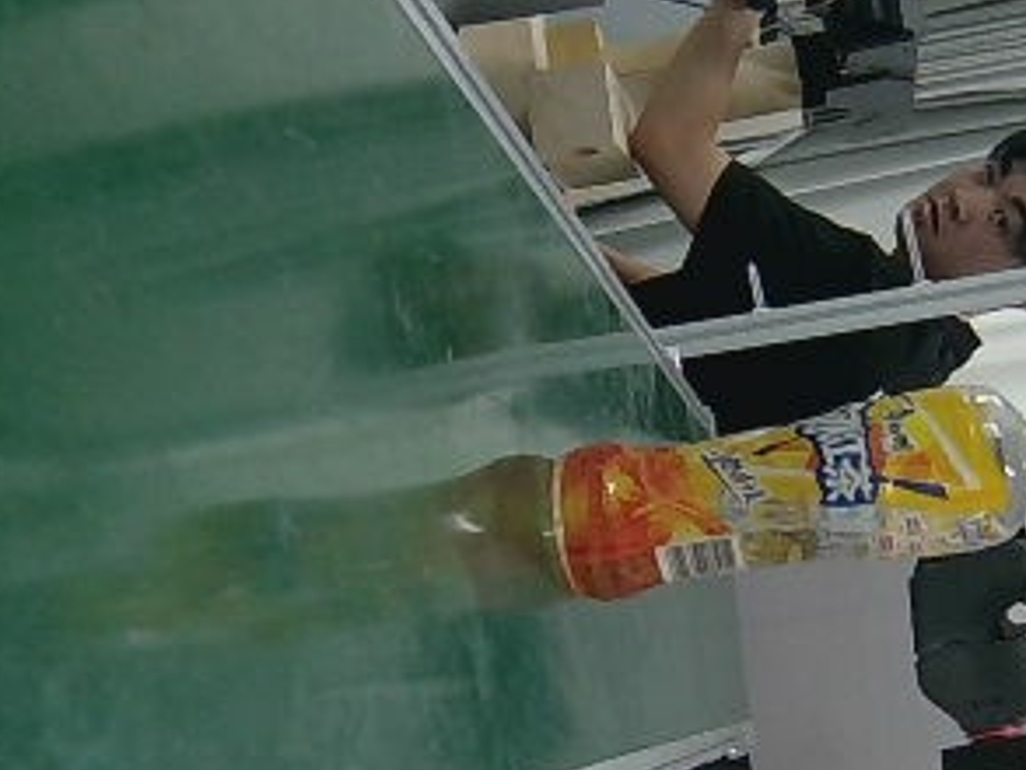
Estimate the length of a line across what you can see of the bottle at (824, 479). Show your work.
True span ≈ 5.9 cm
Edge pixels: (816, 416), (835, 555)
Span in the image = sqrt((835 - 816)^2 + (555 - 416)^2) = 140 px
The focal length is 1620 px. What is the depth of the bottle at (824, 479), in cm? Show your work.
Distance from the camera = focal length * true span / span in the image = 1620 * 5.9 / 140 = 68.3 cm
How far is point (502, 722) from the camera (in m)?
0.520
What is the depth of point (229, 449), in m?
0.318
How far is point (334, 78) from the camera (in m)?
0.427
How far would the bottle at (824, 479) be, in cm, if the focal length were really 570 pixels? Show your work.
Distance from the camera = focal length * true span / span in the image = 570 * 5.9 / 140 = 24.0 cm
